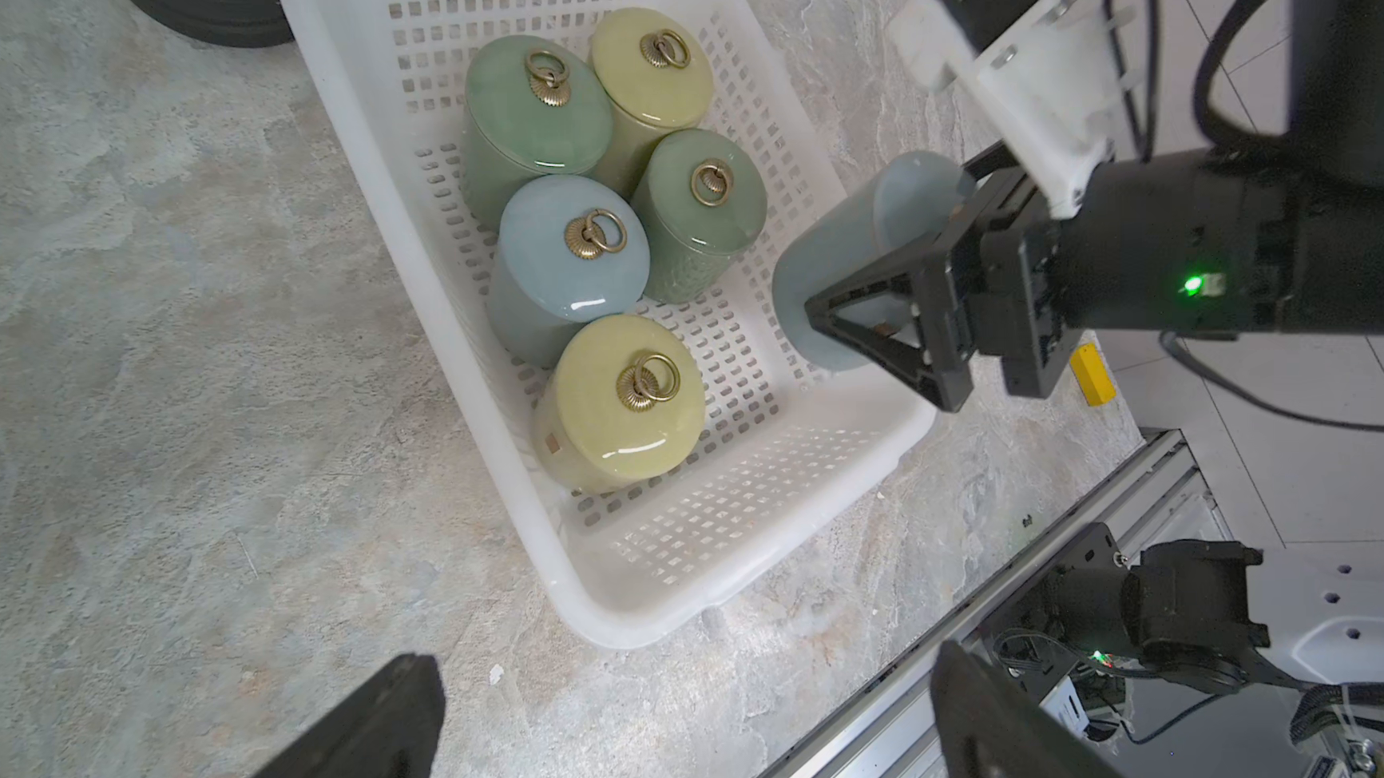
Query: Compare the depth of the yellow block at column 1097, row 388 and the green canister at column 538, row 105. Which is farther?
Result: The yellow block.
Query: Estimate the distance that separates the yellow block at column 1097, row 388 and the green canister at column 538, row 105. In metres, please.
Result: Roughly 0.60 m.
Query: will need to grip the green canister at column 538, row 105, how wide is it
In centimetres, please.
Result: Roughly 9 cm.
